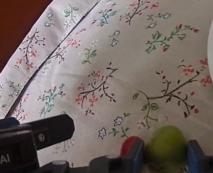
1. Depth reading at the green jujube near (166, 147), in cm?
13.5 centimetres
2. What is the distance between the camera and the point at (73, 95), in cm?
26.9 centimetres
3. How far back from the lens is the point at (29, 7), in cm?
35.7 centimetres
